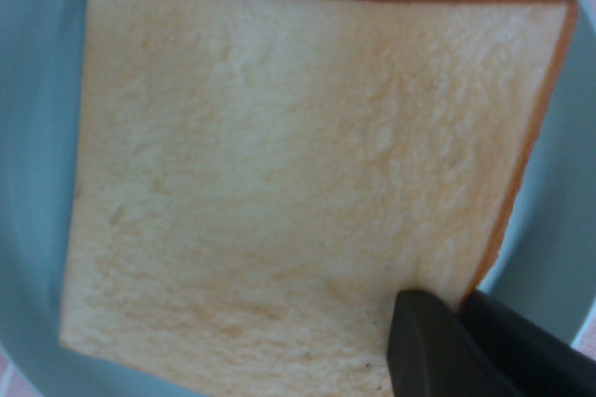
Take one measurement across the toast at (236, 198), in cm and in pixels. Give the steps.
Actual size ≈ 9.8 cm
Edges: (74, 198), (514, 198)
Apparent size = 514 - 74 = 440 px
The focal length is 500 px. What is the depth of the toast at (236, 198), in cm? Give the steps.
Distance = focal length · actual size / apparent size = 500 · 9.8 / 440 = 11.1 cm
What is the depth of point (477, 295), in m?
0.11
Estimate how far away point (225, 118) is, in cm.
11.1
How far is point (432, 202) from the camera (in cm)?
10.2
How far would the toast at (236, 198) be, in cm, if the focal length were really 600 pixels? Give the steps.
Distance = focal length · actual size / apparent size = 600 · 9.8 / 440 = 13.4 cm
